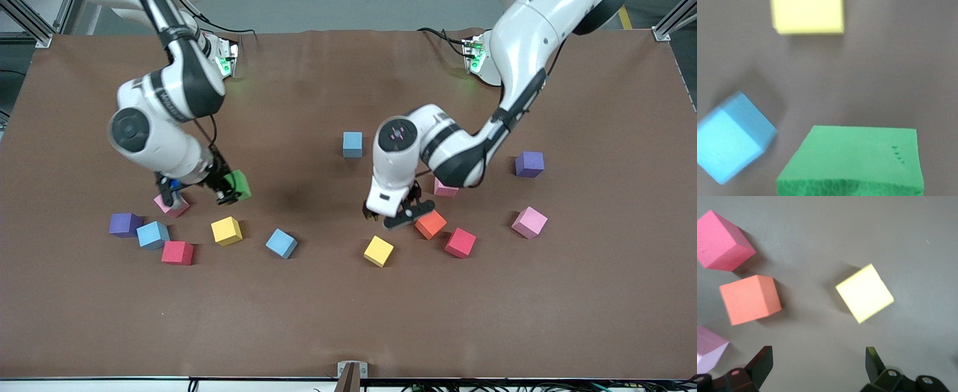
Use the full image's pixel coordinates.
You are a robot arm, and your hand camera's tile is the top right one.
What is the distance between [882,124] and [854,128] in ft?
0.654

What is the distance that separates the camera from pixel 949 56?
0.336m

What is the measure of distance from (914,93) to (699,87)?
0.246 metres

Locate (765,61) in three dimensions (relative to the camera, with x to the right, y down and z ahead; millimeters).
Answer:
(-68, -40, 358)

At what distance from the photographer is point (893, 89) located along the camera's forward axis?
0.352 metres

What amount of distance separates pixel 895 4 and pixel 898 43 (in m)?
0.042

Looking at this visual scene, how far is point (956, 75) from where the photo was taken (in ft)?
1.117

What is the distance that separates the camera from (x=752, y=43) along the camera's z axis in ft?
1.160

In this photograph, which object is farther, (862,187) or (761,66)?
(761,66)

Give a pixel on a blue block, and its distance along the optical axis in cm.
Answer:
(726,137), 32.7 cm

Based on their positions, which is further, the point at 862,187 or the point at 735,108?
the point at 735,108

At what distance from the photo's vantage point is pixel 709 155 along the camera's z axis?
0.334 meters

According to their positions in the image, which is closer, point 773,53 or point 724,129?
point 724,129

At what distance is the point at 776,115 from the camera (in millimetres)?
374

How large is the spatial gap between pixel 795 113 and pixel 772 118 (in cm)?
2.8

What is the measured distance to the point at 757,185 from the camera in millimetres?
400

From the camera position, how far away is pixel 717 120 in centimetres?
32.3

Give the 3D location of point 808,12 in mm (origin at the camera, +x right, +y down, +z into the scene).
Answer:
(-16, -77, 282)
